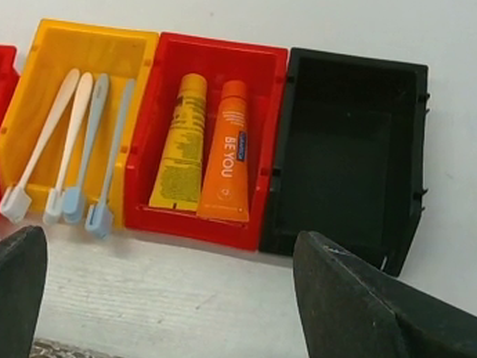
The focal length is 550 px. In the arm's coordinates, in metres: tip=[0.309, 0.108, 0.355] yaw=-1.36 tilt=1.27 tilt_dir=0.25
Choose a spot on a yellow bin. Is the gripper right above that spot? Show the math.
Yellow bin: pixel (96, 50)
Going straight down, the gripper lands at: (216, 352)
Error right in the image: about -0.113 m
Error up in the image: about 0.285 m
Image right, in the arm's axes = (cos(yaw), sin(yaw)) = (cos(-1.36), sin(-1.36)) = (0.209, -0.978)
Image up, in the arm's axes = (-sin(yaw), cos(yaw)) = (0.978, 0.209)
Move = error right * image right + error up * image up = -0.113 * (0.209, -0.978) + 0.285 * (0.978, 0.209) = (0.255, 0.170) m
Target = tip + move = (0.309, 0.108) + (0.255, 0.170) = (0.564, 0.278) m
Distance to move = sqrt(0.255^2 + 0.170^2) = 0.306 m
Lined up (within 0.02 m)? 0.306 >= 0.02, so no
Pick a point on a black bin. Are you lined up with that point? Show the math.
Black bin: pixel (349, 162)
Going straight down, the gripper lands at: (216, 352)
Error right in the image: about 0.131 m
Error up in the image: about 0.174 m
Image right, in the arm's axes = (cos(yaw), sin(yaw)) = (cos(-1.36), sin(-1.36)) = (0.209, -0.978)
Image up, in the arm's axes = (-sin(yaw), cos(yaw)) = (0.978, 0.209)
Move = error right * image right + error up * image up = 0.131 * (0.209, -0.978) + 0.174 * (0.978, 0.209) = (0.198, -0.092) m
Target = tip + move = (0.309, 0.108) + (0.198, -0.092) = (0.507, 0.016) m
Distance to move = sqrt(0.198^2 + (-0.092)^2) = 0.218 m
Lined up (within 0.02 m)? 0.218 >= 0.02, so no
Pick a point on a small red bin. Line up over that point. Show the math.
Small red bin: pixel (223, 61)
Going straight down, the gripper lands at: (216, 352)
Error right in the image: about 0.014 m
Error up in the image: about 0.260 m
Image right, in the arm's axes = (cos(yaw), sin(yaw)) = (cos(-1.36), sin(-1.36)) = (0.209, -0.978)
Image up, in the arm's axes = (-sin(yaw), cos(yaw)) = (0.978, 0.209)
Move = error right * image right + error up * image up = 0.014 * (0.209, -0.978) + 0.260 * (0.978, 0.209) = (0.257, 0.041) m
Target = tip + move = (0.309, 0.108) + (0.257, 0.041) = (0.566, 0.149) m
Distance to move = sqrt(0.257^2 + 0.041^2) = 0.260 m
Lined up before moving (within 0.02 m)? 0.260 >= 0.02, so no
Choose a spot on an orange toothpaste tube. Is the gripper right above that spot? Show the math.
Orange toothpaste tube: pixel (223, 199)
Going straight down, the gripper lands at: (216, 352)
Error right in the image: about 0.010 m
Error up in the image: about 0.125 m
Image right, in the arm's axes = (cos(yaw), sin(yaw)) = (cos(-1.36), sin(-1.36)) = (0.209, -0.978)
Image up, in the arm's axes = (-sin(yaw), cos(yaw)) = (0.978, 0.209)
Move = error right * image right + error up * image up = 0.010 * (0.209, -0.978) + 0.125 * (0.978, 0.209) = (0.124, 0.016) m
Target = tip + move = (0.309, 0.108) + (0.124, 0.016) = (0.433, 0.124) m
Distance to move = sqrt(0.124^2 + 0.016^2) = 0.125 m
Lined up (within 0.02 m)? 0.125 >= 0.02, so no
